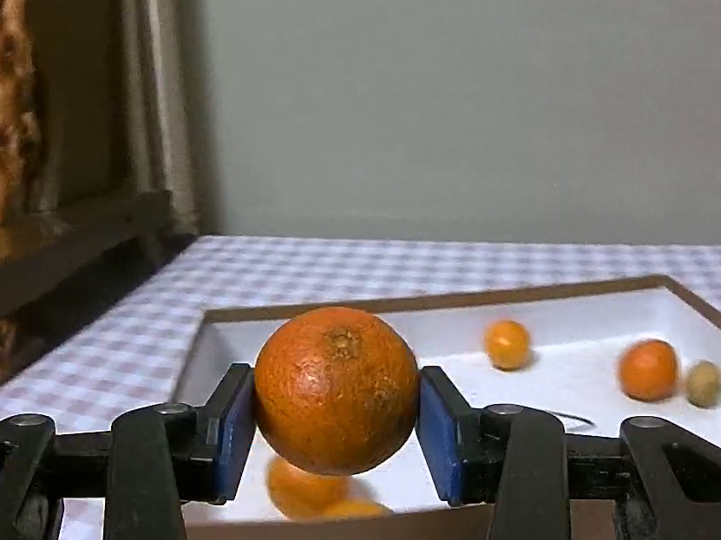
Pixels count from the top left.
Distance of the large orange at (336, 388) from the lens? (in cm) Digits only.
13
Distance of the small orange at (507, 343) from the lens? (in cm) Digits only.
40
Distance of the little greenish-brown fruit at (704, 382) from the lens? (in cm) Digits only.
33
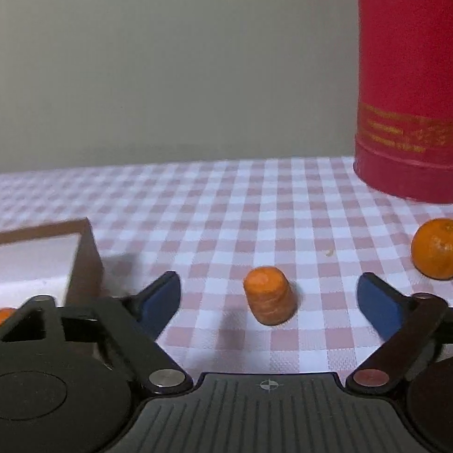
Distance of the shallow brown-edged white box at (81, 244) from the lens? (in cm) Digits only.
19
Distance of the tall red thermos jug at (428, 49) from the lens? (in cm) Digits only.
25
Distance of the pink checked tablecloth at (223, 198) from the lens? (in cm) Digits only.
33
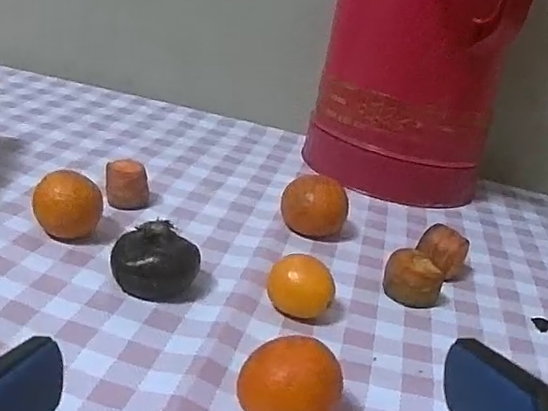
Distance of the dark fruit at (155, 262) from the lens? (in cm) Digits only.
30
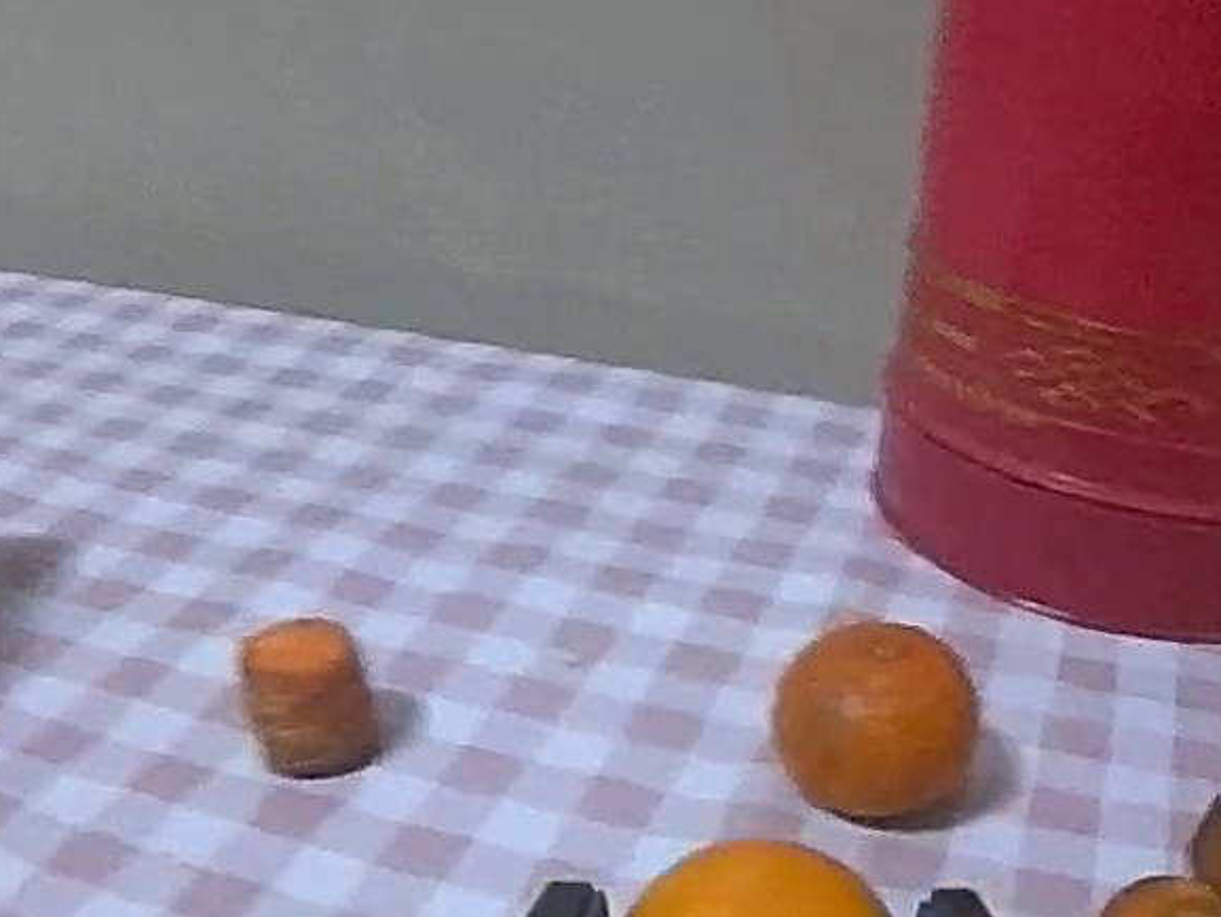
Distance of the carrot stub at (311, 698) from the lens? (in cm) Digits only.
31
